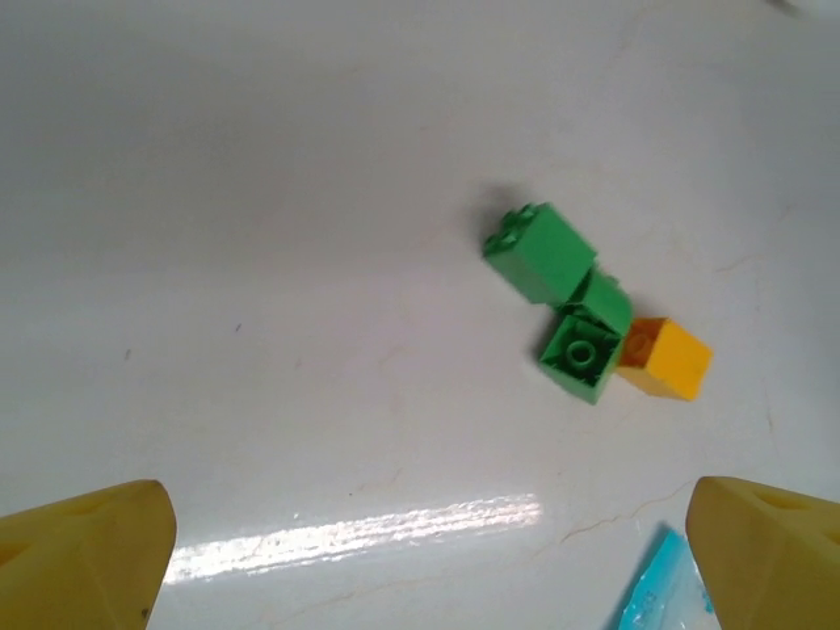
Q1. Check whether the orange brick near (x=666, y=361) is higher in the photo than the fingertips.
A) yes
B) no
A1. A) yes

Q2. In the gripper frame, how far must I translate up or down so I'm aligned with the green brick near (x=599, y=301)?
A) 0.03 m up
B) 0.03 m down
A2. B) 0.03 m down

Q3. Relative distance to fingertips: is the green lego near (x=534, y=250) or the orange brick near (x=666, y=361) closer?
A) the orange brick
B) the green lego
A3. B) the green lego

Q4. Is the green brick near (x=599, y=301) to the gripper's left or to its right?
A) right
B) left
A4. A) right

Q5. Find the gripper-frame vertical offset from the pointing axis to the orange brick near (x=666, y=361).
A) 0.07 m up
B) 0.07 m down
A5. B) 0.07 m down

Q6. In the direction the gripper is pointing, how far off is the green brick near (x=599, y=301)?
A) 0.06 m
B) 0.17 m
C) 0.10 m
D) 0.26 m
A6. B) 0.17 m

